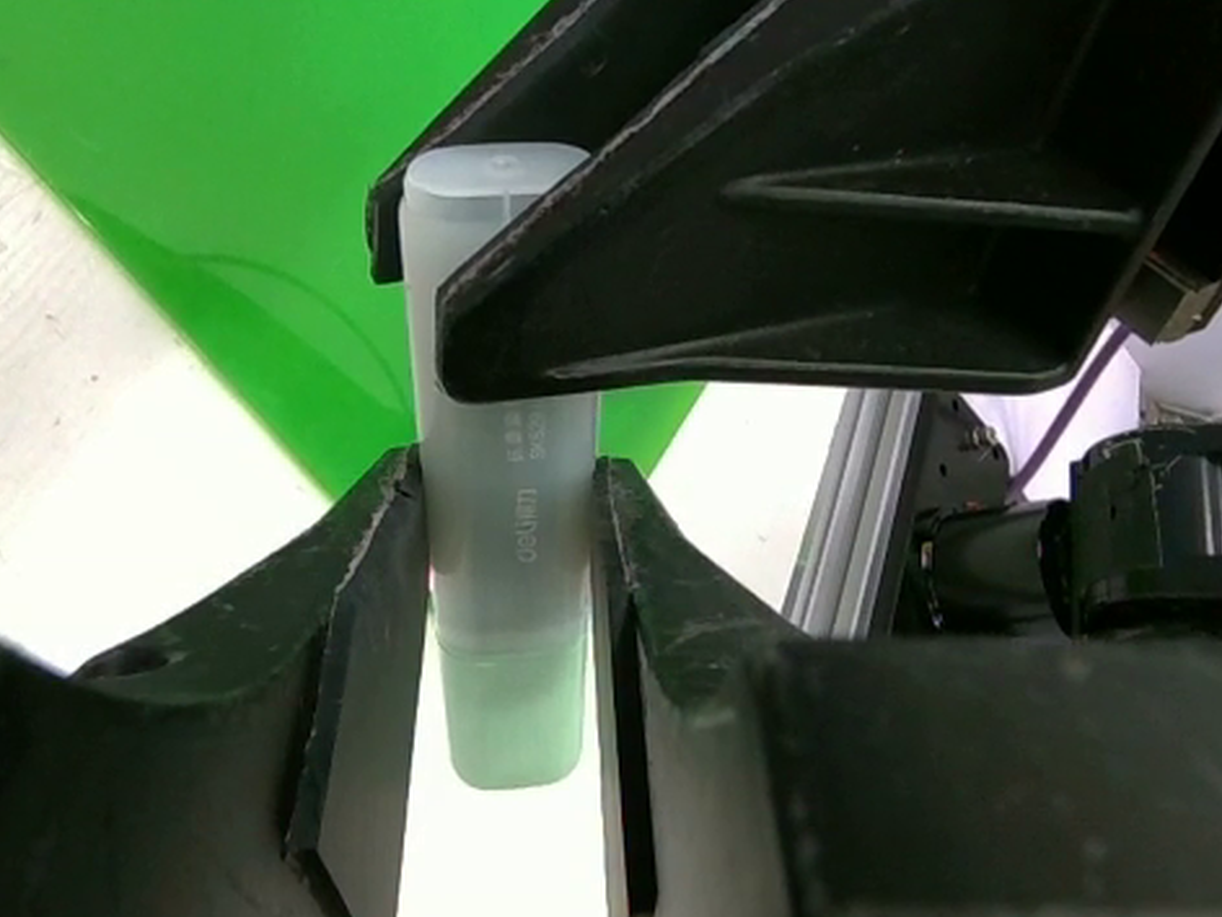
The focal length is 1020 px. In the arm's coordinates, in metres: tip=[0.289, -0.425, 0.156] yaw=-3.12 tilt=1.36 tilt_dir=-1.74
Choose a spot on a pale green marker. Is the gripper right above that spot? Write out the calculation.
Pale green marker: pixel (508, 464)
Spot straight below the gripper: (513, 479)
Error right in the image ~ -0.009 m
Error up in the image ~ -0.002 m
Image right, in the arm's axes = (cos(yaw), sin(yaw)) = (cos(-3.12), sin(-3.12)) = (-1.000, -0.022)
Image up, in the arm's axes = (-sin(yaw), cos(yaw)) = (0.022, -1.000)
Move = error right * image right + error up * image up = -0.009 * (-1.000, -0.022) + (-0.002) * (0.022, -1.000) = (0.009, 0.002) m
New position = tip + move = (0.289, -0.425) + (0.009, 0.002) = (0.298, -0.423) m
Length of the move = sqrt(0.009**2 + 0.002**2) = 0.009 m
Lined up (within 0.02 m)? 0.009 < 0.02, so yes
